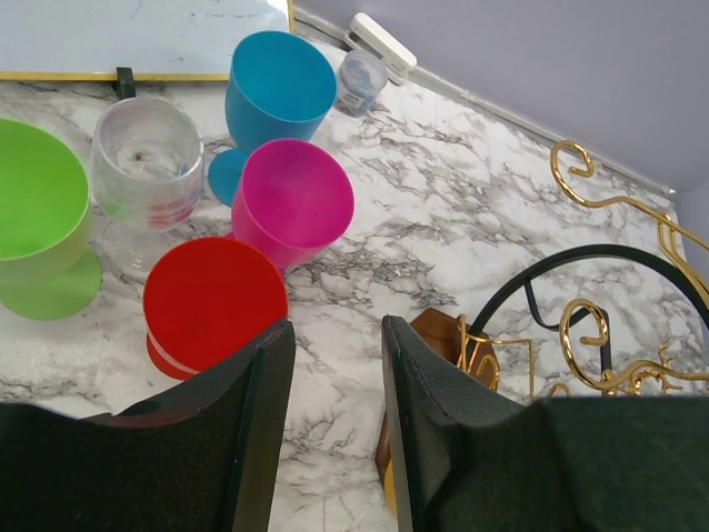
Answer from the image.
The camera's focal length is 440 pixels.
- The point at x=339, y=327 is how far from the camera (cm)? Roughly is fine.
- 47 cm
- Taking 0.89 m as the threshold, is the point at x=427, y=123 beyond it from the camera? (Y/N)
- N
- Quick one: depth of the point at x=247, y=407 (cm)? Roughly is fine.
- 8 cm
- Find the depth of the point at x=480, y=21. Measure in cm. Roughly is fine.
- 59 cm
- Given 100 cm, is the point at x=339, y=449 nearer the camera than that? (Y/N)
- Y
